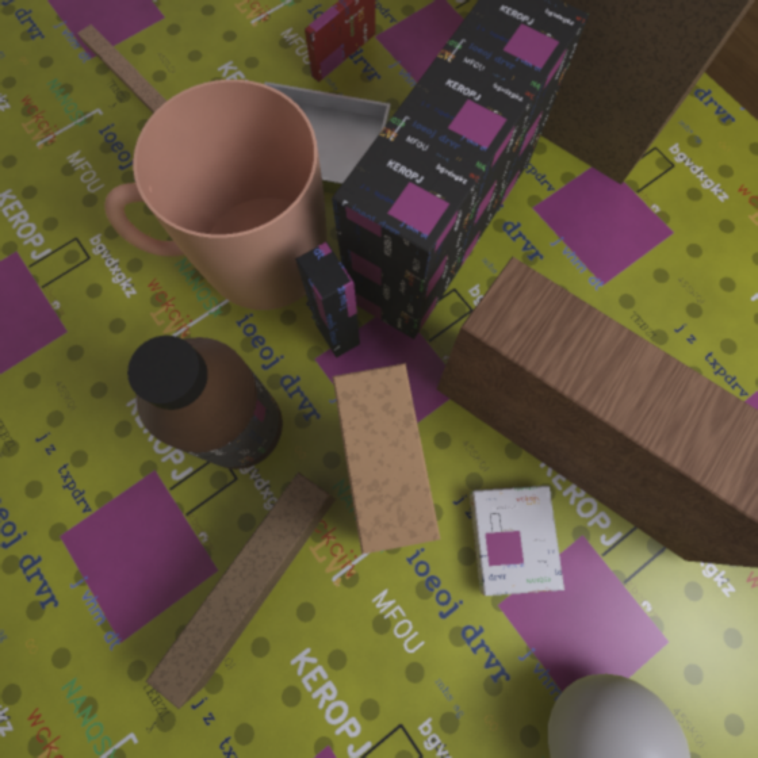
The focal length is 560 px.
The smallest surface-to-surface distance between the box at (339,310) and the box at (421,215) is 1.0 centimetres.
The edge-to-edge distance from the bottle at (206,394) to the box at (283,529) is 2.9 centimetres.
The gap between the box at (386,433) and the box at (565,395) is 3.8 centimetres.
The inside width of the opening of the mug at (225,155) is 9.2 centimetres.
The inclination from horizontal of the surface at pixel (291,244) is 89 degrees.
